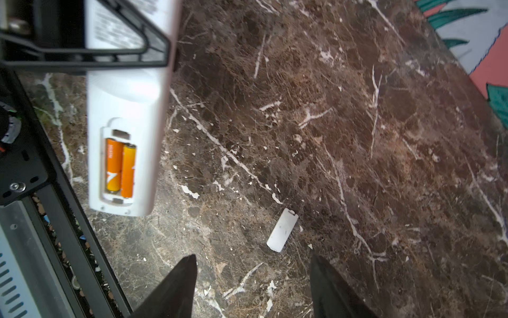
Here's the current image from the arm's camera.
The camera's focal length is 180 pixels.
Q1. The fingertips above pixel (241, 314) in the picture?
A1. yes

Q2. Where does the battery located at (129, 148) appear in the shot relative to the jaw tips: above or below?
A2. above

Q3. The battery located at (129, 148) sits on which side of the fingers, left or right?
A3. left

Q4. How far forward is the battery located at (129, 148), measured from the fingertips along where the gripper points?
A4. about 6.6 centimeters

